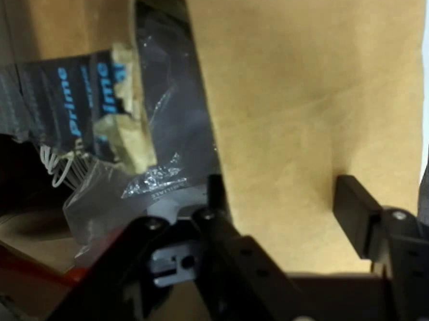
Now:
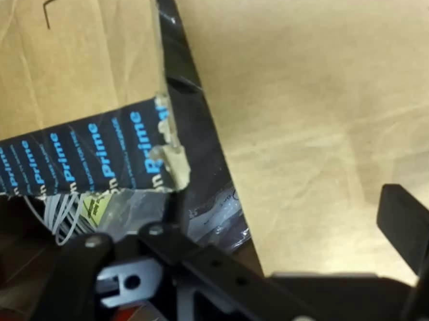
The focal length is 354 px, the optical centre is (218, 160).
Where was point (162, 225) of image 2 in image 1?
on the gripper
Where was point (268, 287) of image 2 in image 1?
on the gripper
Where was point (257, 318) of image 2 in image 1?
on the gripper
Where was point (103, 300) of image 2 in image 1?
on the gripper
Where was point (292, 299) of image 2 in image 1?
on the gripper
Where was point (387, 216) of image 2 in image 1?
on the gripper
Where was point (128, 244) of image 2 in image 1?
on the gripper
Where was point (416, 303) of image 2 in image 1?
on the gripper
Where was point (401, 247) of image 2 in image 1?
on the gripper
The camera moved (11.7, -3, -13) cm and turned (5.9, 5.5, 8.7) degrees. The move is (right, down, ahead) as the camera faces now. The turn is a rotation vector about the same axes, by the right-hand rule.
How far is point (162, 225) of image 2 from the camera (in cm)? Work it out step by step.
Match in image 1: it moves with the camera, so can't triangulate
Depth ≈ 11.8 cm
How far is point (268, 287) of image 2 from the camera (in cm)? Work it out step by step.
Match in image 1: it moves with the camera, so can't triangulate
Depth ≈ 8.2 cm
